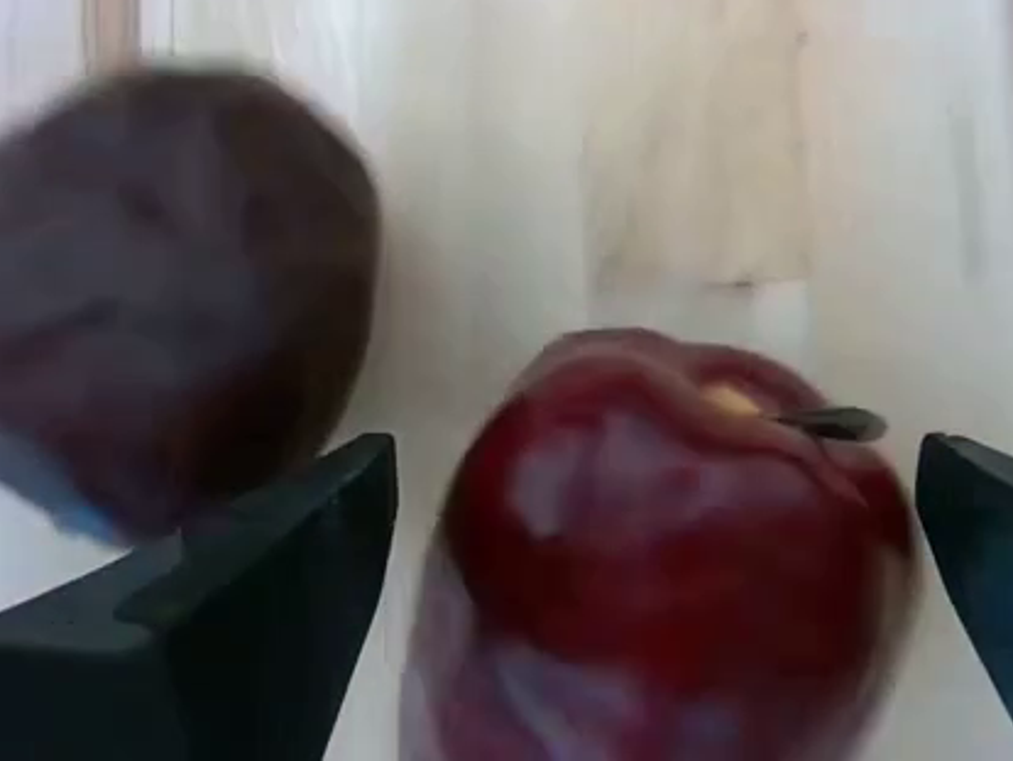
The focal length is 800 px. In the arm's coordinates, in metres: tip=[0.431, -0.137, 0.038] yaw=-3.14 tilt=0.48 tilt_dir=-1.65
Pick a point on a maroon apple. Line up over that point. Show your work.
Maroon apple: at (661, 539)
Where the gripper would land: (662, 467)
Error right in the picture ≈ -0.003 m
Error up in the picture ≈ -0.007 m
Picture right, in the arm's axes = (cos(yaw), sin(yaw)) = (cos(-3.14), sin(-3.14)) = (-1.000, -0.002)
Picture up, in the arm's axes = (-sin(yaw), cos(yaw)) = (0.002, -1.000)
Move = error right × picture right + error up × picture up = -0.003 × (-1.000, -0.002) + (-0.007) × (0.002, -1.000) = (0.003, 0.007) m
New position = tip + move = (0.431, -0.137) + (0.003, 0.007) = (0.434, -0.130) m
Length of the move = √(0.003² + 0.007²) = 0.008 m
Already lined up (within 0.02 m)? 0.008 < 0.02, so yes
